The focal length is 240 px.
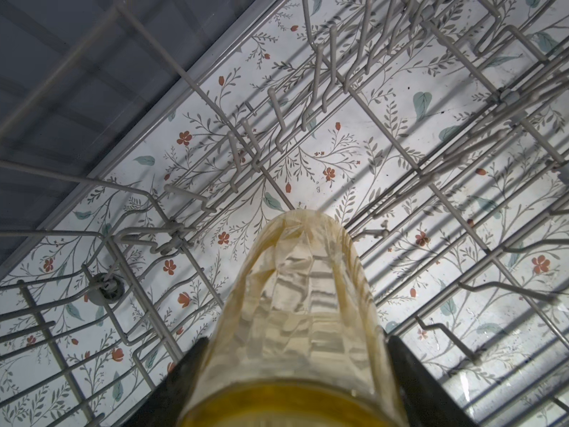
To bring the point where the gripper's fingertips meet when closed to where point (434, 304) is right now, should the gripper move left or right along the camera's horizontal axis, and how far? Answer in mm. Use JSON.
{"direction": "right", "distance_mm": 144}

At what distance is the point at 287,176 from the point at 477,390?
10.61 inches

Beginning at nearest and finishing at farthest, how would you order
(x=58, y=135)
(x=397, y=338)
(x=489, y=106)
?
(x=397, y=338) < (x=489, y=106) < (x=58, y=135)

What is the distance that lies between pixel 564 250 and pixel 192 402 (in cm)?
32.1

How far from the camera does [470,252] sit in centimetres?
22.6

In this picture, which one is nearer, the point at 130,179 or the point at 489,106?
the point at 489,106

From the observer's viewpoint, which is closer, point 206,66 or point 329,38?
point 329,38

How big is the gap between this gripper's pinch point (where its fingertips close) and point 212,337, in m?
0.03

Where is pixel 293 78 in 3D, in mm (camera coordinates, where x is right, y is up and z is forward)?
(11, 146, 277)

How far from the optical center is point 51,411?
0.31 meters

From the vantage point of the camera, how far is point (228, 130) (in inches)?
11.39

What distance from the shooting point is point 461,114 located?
0.24 meters

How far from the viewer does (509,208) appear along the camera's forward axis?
0.725 feet

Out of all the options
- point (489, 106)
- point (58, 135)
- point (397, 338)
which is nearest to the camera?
point (397, 338)

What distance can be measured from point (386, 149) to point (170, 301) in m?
0.29

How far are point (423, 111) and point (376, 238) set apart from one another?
135 millimetres

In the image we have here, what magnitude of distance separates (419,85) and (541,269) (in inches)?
8.05

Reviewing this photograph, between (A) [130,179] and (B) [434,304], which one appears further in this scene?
(A) [130,179]

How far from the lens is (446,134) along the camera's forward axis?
238 millimetres

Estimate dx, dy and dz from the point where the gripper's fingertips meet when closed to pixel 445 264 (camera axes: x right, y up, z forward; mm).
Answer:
(156, 4, 135)

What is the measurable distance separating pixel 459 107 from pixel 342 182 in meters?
0.14

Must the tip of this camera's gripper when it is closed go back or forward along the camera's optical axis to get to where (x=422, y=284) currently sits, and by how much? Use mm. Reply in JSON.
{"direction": "forward", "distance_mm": 139}

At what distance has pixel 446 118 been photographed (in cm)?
23.9

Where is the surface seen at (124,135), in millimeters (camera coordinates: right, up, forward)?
(-223, 102, 347)

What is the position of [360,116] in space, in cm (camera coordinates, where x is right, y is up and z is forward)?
(8.4, 9.9, 25.8)

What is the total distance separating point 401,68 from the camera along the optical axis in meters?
0.25

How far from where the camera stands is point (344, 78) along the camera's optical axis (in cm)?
26.4
